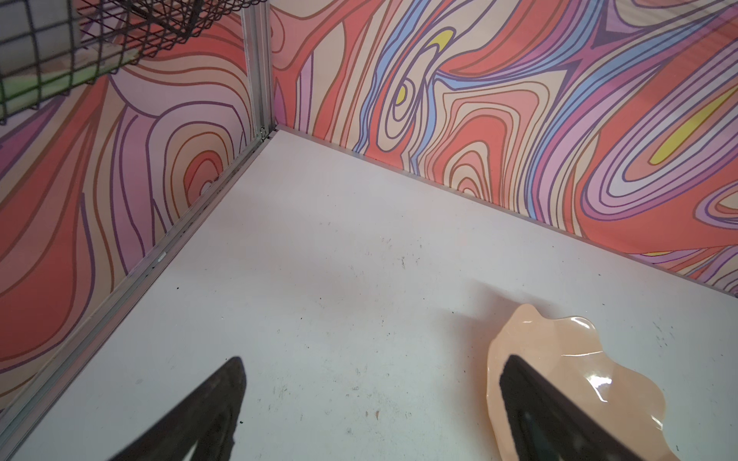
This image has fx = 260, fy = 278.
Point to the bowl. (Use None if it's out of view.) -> (559, 359)
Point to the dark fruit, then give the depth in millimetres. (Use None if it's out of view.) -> None
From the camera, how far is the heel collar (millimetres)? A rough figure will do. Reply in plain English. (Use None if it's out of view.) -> None
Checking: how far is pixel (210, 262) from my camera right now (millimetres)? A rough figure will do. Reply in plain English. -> The camera sees pixel (210, 262) at a depth of 351 millimetres.
